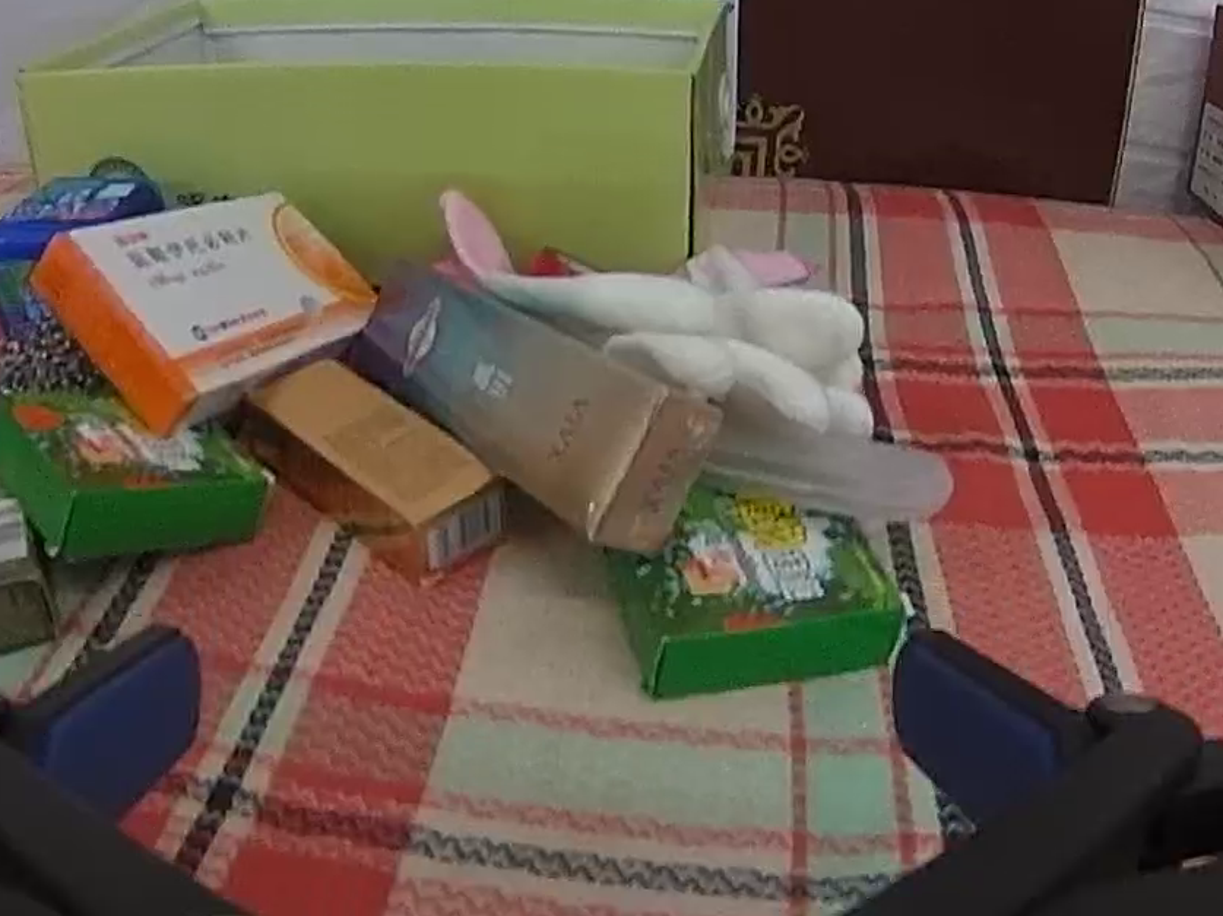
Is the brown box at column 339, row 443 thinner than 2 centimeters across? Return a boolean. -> False
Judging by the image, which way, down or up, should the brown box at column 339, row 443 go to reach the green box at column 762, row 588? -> Down.
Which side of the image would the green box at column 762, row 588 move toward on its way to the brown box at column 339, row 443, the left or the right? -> Left.
